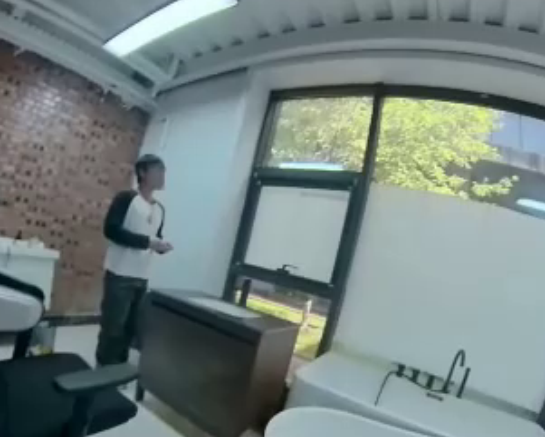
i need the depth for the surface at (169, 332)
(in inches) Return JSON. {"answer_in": 94.7}
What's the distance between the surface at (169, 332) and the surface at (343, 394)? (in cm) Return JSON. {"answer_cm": 173.4}
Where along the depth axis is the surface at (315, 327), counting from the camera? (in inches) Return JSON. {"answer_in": 140.5}
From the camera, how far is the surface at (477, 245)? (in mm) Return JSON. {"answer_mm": 3083}
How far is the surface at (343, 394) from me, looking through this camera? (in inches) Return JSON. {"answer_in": 73.3}
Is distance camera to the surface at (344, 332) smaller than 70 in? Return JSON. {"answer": false}
